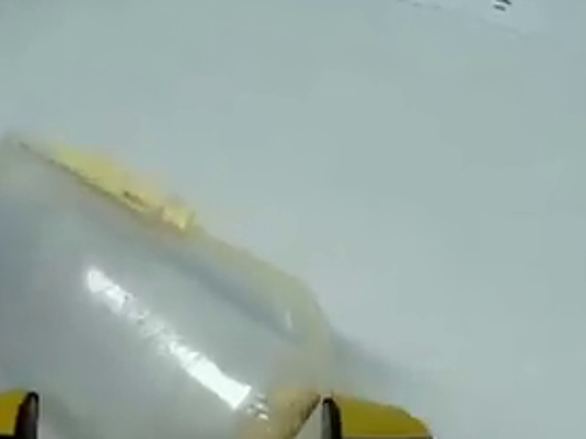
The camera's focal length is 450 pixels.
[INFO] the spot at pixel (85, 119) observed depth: 266 millimetres.
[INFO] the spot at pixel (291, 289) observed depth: 199 millimetres.
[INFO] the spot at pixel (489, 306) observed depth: 185 millimetres.
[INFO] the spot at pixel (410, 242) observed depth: 203 millimetres.
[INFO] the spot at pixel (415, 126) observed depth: 229 millimetres.
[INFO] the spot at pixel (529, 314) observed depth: 180 millimetres.
